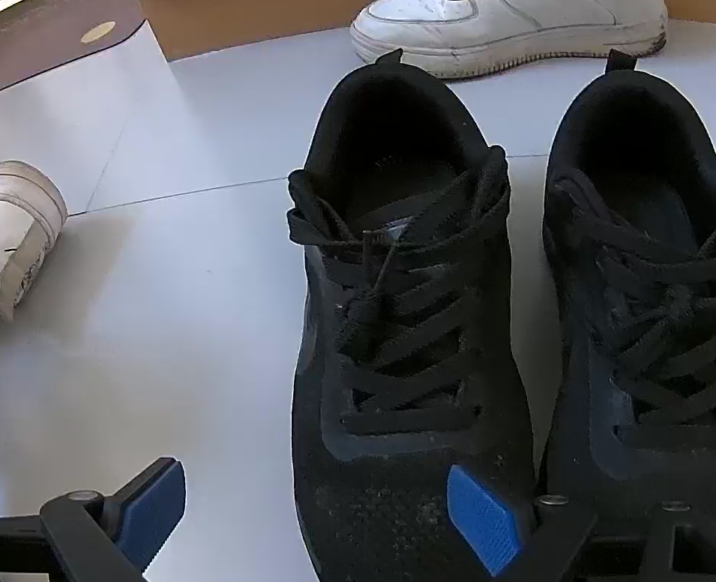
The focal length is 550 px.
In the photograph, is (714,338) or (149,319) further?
(149,319)

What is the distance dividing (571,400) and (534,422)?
58 mm

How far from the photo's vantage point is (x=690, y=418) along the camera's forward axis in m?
0.172

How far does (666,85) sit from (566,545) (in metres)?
0.251

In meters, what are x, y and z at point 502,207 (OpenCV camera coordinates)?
(0.053, -0.031, 0.199)

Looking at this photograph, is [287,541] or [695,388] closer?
[695,388]

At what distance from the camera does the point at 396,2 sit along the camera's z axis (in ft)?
1.353

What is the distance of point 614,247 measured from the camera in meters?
0.183

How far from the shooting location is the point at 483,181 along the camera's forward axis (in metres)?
0.201

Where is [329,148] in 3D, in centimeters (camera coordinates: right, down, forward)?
(-1.4, -7.3, 28.0)

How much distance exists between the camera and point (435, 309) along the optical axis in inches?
7.80

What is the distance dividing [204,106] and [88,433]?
0.311 metres

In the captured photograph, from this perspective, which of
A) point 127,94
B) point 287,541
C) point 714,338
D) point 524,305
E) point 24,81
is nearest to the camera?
point 714,338

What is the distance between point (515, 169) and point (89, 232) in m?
0.322

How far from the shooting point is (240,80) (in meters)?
0.491

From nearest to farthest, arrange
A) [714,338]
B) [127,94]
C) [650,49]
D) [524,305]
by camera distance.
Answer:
[714,338] → [524,305] → [650,49] → [127,94]

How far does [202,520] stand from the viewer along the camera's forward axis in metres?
0.255

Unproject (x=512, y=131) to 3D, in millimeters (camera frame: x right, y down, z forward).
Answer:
(112, -116, 382)

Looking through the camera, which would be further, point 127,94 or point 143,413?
point 127,94

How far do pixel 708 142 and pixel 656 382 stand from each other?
141 millimetres

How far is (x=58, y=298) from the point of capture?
37.0 centimetres

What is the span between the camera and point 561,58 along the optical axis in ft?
1.415

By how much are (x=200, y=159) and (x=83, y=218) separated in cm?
10.9
